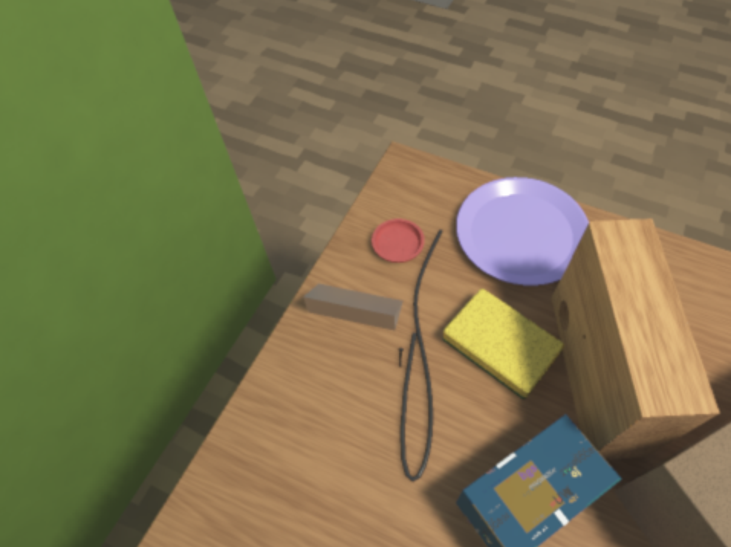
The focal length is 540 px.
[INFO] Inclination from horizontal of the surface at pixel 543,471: 0 degrees
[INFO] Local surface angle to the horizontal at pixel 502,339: 0 degrees
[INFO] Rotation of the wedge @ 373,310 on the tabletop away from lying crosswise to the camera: 15 degrees
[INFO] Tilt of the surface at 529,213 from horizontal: 0 degrees
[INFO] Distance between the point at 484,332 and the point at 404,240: 17 centimetres
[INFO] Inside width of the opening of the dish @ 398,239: 6 centimetres
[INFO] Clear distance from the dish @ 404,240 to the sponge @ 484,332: 9 centimetres
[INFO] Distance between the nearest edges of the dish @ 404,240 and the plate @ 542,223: 4 centimetres
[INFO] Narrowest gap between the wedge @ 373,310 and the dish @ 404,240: 5 centimetres
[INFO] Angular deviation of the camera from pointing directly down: 32 degrees
